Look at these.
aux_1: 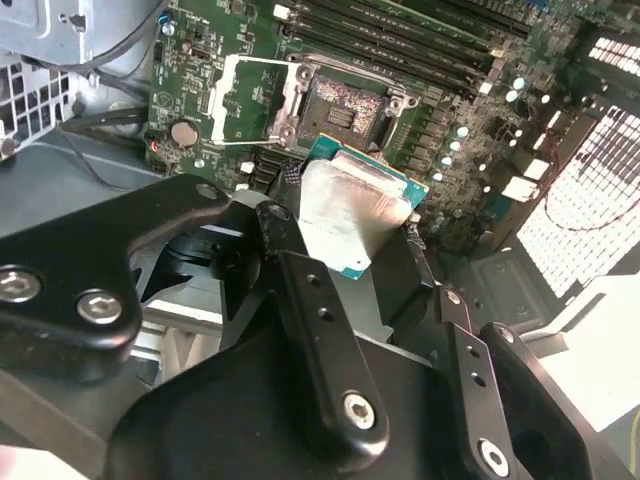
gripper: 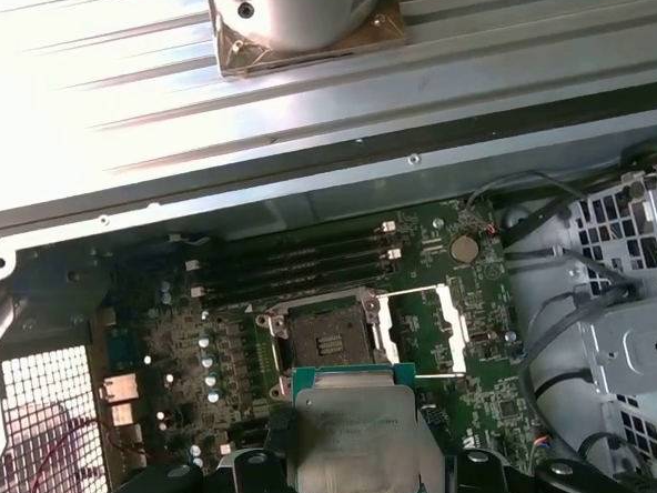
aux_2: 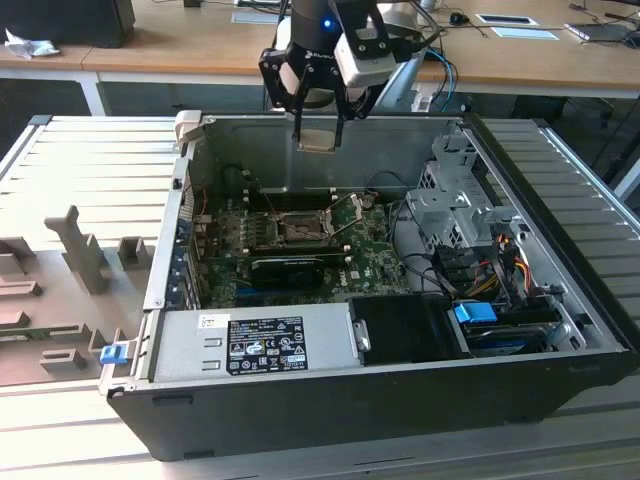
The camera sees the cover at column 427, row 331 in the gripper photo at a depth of 33.0 centimeters.
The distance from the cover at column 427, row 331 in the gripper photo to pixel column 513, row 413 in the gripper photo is 8.7 centimeters.
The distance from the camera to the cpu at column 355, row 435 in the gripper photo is 15.5 centimeters.
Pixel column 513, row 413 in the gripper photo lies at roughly 32.2 centimeters from the camera.
